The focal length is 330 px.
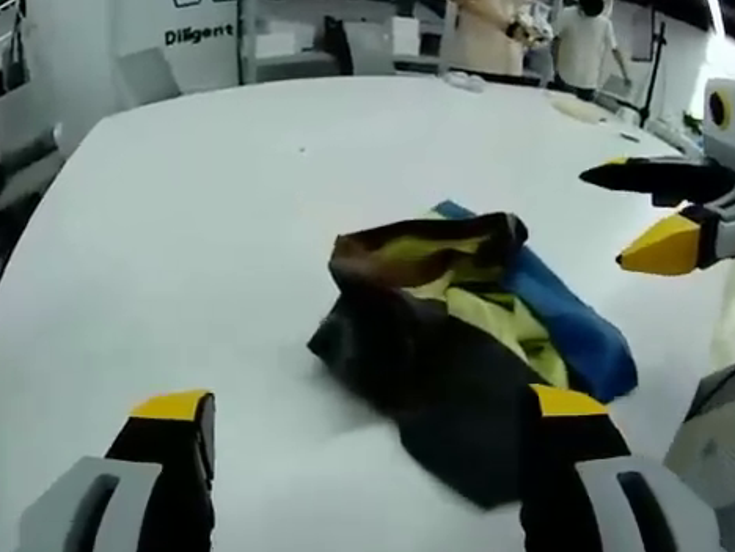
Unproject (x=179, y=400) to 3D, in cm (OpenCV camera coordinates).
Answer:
(-6.0, 4.1, 9.0)

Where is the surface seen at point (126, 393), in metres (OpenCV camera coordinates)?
(-0.174, 0.090, 0.185)

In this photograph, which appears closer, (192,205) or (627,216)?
(192,205)

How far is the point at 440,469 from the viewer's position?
173 millimetres

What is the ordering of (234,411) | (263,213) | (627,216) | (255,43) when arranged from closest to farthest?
(234,411)
(263,213)
(627,216)
(255,43)

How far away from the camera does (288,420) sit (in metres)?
0.194

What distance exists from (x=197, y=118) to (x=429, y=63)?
2.377 meters

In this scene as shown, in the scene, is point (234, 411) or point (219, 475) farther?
point (234, 411)

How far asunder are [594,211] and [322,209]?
1.350 ft

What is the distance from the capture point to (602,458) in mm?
67

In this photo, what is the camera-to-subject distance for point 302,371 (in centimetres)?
22.2

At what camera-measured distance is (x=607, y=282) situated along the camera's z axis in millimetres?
309

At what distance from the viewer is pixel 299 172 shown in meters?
0.433

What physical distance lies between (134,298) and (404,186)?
0.342m

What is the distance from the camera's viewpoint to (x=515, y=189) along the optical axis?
44.7cm

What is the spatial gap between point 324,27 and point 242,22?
2.238ft

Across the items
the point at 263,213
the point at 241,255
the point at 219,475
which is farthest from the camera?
the point at 263,213

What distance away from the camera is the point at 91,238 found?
11.79 inches

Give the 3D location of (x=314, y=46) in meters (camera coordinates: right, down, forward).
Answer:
(-0.396, -1.674, 2.014)

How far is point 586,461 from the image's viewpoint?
0.068 meters

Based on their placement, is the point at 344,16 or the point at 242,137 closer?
the point at 242,137

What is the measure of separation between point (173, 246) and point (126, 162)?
0.310 metres

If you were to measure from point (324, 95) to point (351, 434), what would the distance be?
0.816 m
